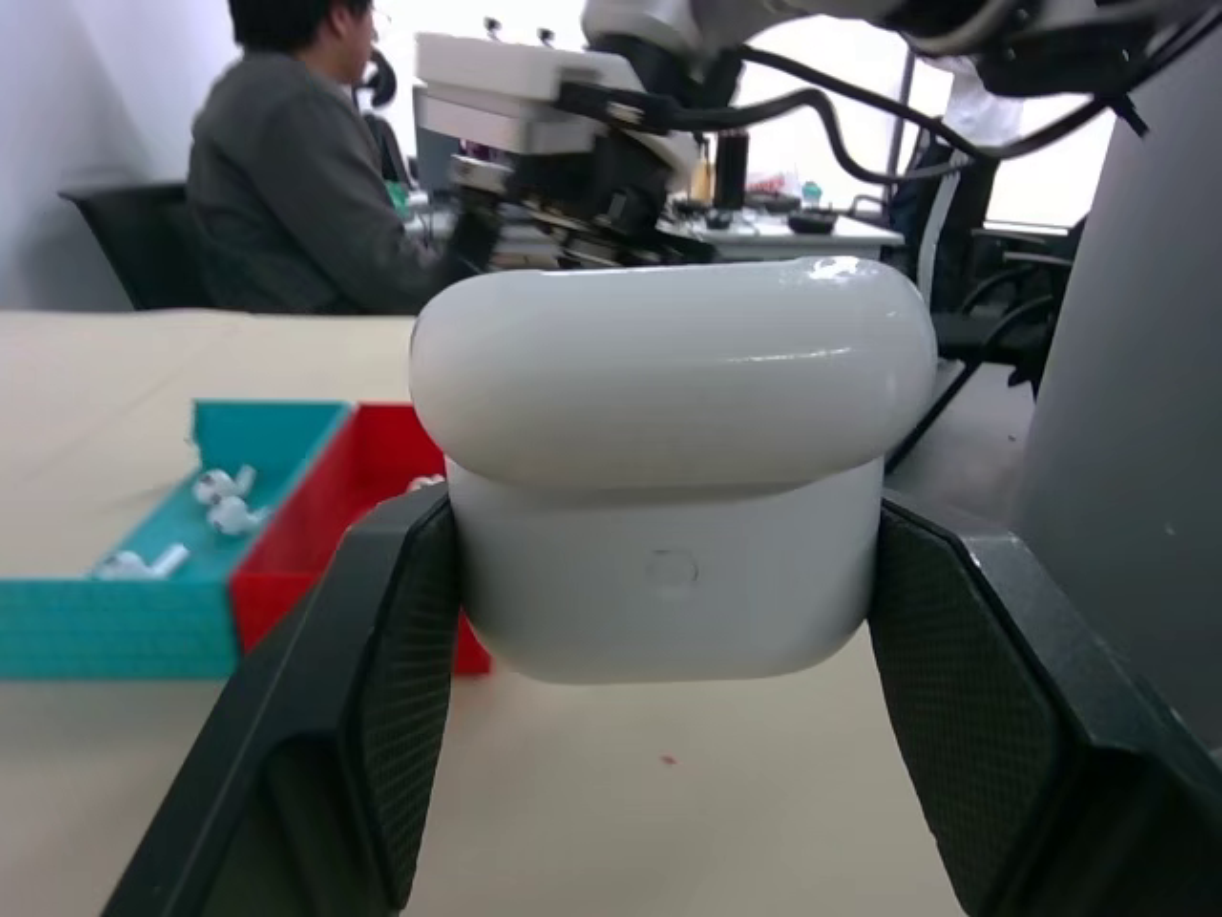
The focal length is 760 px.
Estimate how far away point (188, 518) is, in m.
0.347
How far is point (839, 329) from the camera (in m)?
0.073
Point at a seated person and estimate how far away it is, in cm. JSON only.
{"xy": [296, 182], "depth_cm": 96.5}
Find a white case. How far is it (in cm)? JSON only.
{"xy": [669, 480], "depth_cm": 7.7}
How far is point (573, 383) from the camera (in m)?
0.073
